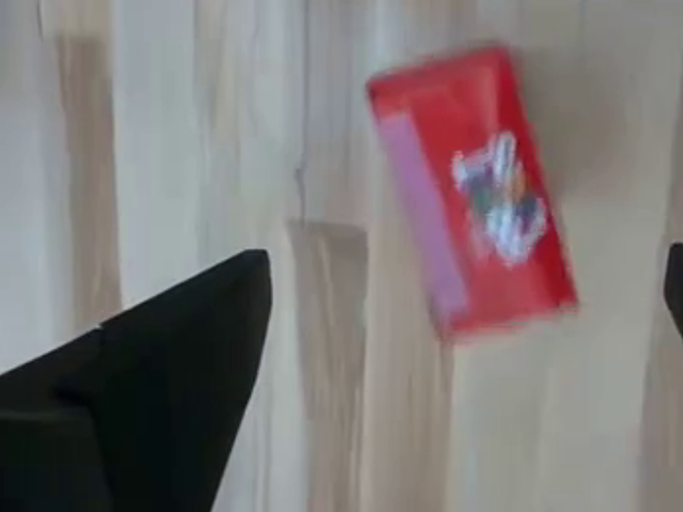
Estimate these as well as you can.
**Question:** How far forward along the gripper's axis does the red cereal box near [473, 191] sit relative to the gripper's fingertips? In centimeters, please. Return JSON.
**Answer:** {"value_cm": 7.0}

